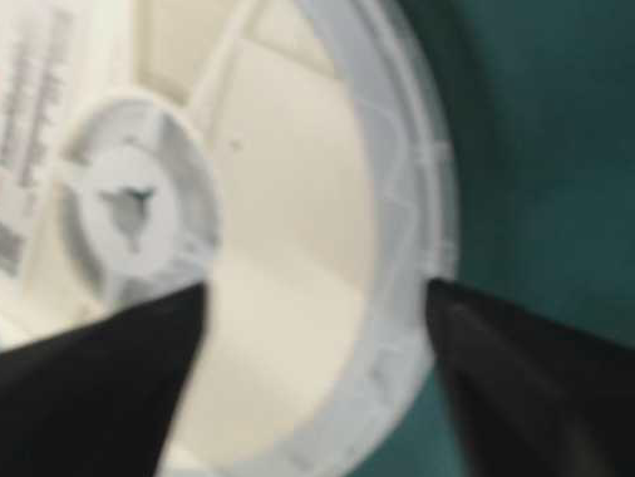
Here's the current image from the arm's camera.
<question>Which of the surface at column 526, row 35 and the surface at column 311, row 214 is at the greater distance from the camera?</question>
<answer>The surface at column 311, row 214</answer>
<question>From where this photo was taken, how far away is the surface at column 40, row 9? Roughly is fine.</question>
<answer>226 mm</answer>
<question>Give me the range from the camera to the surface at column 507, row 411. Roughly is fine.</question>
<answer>99 mm</answer>
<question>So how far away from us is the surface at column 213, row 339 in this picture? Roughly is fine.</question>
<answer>216 mm</answer>
